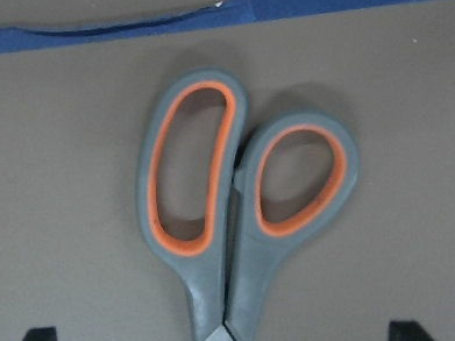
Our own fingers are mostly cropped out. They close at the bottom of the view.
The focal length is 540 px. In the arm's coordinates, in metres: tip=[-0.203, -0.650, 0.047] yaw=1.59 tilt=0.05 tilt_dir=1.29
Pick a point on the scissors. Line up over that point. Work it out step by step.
Scissors: pixel (225, 302)
Going straight down, the gripper lands at: (208, 285)
Error right in the picture ≈ 0.007 m
Error up in the picture ≈ -0.008 m
Picture right, in the arm's axes = (cos(yaw), sin(yaw)) = (cos(1.59), sin(1.59)) = (-0.019, 1.000)
Picture up, in the arm's axes = (-sin(yaw), cos(yaw)) = (-1.000, -0.019)
Move = error right × picture right + error up × picture up = 0.007 × (-0.019, 1.000) + (-0.008) × (-1.000, -0.019) = (0.008, 0.007) m
Goal = tip + move = (-0.203, -0.650) + (0.008, 0.007) = (-0.195, -0.643) m
Length of the move = √(0.008² + 0.007²) = 0.011 m
Lined up before moving (within 0.02 m)? 0.011 < 0.02, so yes
